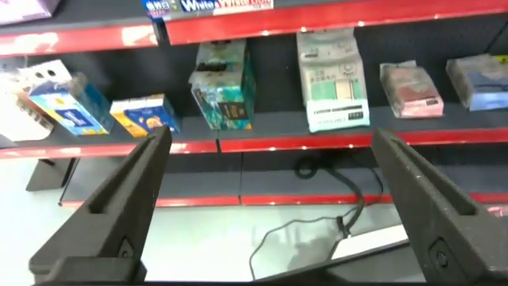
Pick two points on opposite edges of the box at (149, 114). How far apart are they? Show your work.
Real span ~ 16.2 cm
Edge pixels: (116, 119), (173, 112)
Span in the image = sqrt((173 - 116)**2 + (119 - 112)**2) = 57 px
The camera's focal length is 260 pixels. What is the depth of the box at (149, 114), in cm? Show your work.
Depth = focal length * real span / span in the image = 260 * 16.2 / 57 = 73.9 cm
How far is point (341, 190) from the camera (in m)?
1.047
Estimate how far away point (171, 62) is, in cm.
89.8
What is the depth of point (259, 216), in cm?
117.2
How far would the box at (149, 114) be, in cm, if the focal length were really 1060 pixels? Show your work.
Depth = focal length * real span / span in the image = 1060 * 16.2 / 57 = 301.3 cm
